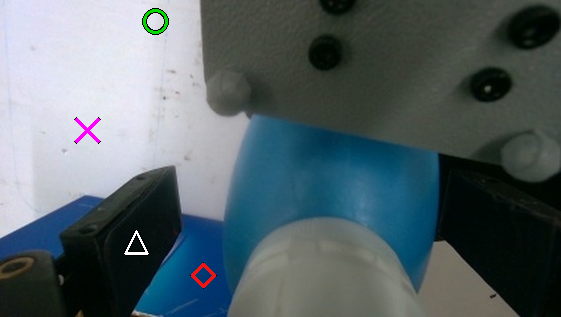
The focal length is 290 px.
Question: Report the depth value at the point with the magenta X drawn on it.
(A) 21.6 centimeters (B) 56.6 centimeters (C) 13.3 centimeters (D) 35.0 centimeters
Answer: D

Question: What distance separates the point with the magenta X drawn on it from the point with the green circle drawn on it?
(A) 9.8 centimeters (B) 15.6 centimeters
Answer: B

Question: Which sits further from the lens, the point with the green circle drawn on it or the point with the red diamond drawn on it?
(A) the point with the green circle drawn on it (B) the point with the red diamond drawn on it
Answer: A

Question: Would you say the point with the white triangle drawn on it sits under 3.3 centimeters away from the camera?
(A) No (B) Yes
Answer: A

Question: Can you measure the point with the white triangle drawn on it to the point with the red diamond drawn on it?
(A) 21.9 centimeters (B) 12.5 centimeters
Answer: A

